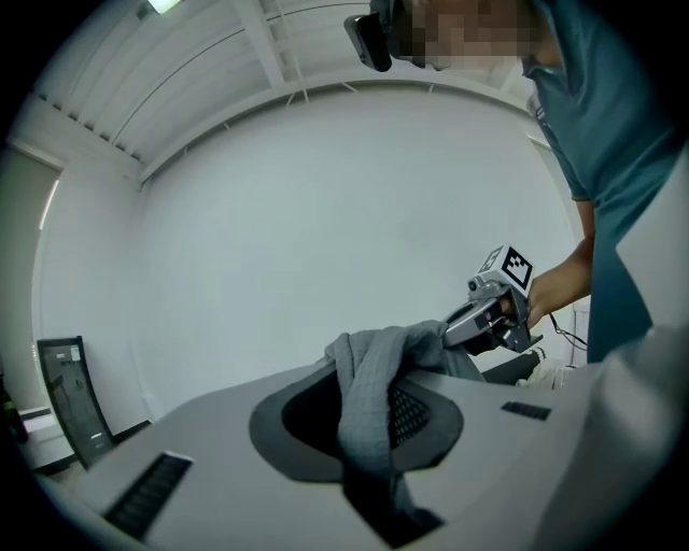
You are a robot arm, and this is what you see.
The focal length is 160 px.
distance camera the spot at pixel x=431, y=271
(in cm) around 69.9 centimeters
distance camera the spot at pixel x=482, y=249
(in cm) around 68.6 centimeters
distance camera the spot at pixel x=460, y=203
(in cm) around 71.6 centimeters
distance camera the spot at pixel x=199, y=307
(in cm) around 76.7 centimeters
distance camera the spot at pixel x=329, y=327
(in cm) around 70.7 centimeters
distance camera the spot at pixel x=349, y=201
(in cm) around 76.2 centimeters
